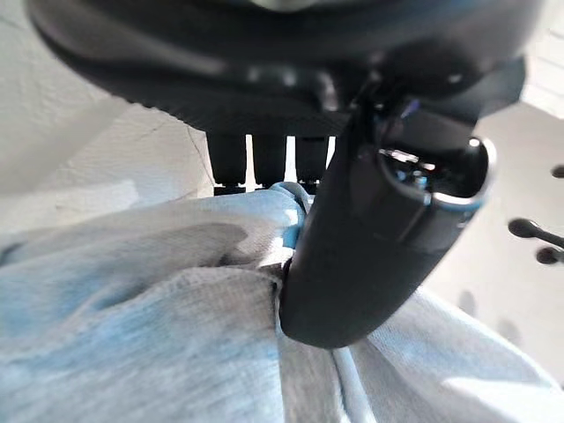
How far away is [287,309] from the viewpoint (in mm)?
87

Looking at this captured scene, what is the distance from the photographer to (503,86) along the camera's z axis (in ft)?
0.170

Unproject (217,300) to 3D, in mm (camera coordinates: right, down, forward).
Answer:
(-25, 25, 85)

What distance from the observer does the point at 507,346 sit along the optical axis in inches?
4.04

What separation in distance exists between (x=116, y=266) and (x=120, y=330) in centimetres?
2.0

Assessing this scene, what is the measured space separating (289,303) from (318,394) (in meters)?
0.034

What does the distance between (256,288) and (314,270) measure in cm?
2.5

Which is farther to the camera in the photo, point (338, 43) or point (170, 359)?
point (170, 359)

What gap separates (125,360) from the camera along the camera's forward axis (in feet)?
0.250

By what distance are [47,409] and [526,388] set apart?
159mm

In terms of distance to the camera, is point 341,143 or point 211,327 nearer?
point 341,143

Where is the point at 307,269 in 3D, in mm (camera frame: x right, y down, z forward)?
(4, 13, 75)

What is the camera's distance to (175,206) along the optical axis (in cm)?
10.1

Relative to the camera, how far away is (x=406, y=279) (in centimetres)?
6.8

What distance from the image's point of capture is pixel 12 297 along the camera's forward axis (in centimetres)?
8.0

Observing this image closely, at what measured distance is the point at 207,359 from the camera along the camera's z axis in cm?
7.9

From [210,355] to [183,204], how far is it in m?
0.054

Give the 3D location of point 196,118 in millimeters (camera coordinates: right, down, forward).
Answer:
(-26, -27, 70)

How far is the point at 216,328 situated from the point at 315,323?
31mm

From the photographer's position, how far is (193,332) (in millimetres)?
81
